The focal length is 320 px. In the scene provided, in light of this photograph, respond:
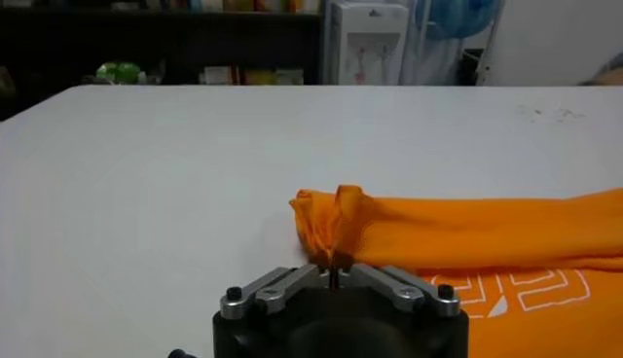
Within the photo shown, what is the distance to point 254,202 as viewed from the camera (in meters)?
0.322

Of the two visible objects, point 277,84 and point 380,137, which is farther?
point 277,84

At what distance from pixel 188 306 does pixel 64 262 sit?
0.117 meters

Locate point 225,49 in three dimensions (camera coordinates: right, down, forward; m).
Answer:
(-0.456, -0.714, 1.692)

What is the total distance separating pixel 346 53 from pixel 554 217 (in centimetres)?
128.4

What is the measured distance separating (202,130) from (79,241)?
0.233 metres

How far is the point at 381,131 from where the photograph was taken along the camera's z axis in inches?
18.52

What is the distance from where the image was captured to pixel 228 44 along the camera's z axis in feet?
5.517

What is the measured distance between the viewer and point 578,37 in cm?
183.5

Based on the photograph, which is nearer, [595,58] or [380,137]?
[380,137]

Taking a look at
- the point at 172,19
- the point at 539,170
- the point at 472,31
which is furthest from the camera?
the point at 172,19

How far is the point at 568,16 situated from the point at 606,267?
215.7 centimetres

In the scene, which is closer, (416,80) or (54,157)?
(54,157)

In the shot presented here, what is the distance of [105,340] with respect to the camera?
0.199 meters

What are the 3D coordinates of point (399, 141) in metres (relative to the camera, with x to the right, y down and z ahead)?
(0.122, -0.059, 0.446)

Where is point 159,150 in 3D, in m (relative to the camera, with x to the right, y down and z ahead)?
(-0.197, -0.044, 0.413)

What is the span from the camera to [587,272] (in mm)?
262

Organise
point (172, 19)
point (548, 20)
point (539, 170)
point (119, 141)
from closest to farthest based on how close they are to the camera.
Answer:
1. point (539, 170)
2. point (119, 141)
3. point (172, 19)
4. point (548, 20)

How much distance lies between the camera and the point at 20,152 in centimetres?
40.2

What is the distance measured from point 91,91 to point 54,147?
237 mm

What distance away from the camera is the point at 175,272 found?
0.805 ft

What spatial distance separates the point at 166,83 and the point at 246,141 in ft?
5.152

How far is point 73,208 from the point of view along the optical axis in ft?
1.018
